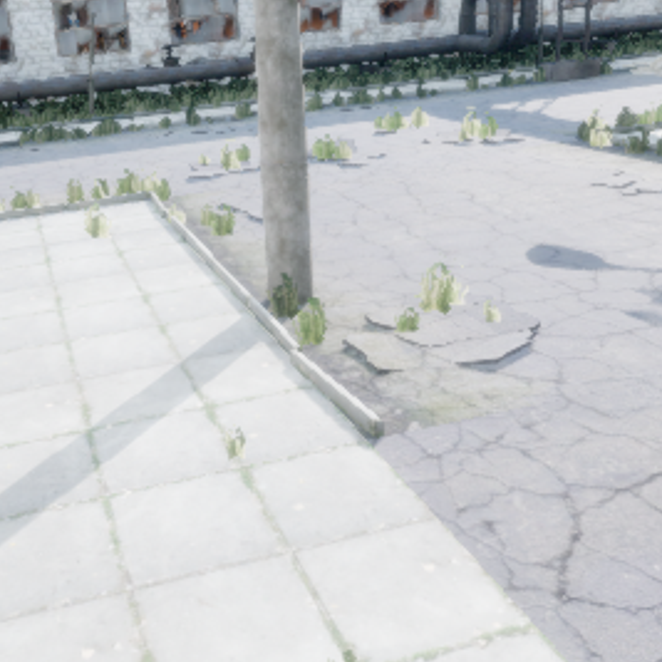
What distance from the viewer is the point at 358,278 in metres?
9.57

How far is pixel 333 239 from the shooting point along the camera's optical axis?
1111 cm

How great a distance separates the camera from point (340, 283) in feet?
30.9

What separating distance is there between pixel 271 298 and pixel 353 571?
13.7ft

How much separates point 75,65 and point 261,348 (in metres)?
25.7

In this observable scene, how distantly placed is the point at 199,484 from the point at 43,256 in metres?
6.48

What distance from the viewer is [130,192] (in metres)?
14.0

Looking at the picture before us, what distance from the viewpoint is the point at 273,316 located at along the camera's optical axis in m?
8.39

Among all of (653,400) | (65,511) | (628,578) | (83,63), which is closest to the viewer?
(628,578)

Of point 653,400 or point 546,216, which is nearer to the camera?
point 653,400

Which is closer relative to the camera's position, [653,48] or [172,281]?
[172,281]

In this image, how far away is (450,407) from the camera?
21.8ft

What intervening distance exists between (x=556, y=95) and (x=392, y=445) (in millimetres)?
19586

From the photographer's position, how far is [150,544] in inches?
197

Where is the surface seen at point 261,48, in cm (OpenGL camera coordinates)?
(-73, 285, -779)

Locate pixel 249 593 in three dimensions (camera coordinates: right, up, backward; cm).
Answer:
(-50, -149, -463)

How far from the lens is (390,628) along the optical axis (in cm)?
443

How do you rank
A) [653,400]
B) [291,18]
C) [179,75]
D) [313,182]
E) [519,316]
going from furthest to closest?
[179,75] > [313,182] > [519,316] > [291,18] > [653,400]

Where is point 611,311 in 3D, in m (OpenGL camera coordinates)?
(2.68, 0.24, -8.47)

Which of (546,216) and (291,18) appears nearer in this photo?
(291,18)

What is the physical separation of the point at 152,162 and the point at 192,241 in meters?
7.07

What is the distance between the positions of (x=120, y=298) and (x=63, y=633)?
5378mm

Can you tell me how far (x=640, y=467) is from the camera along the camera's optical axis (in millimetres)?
5883
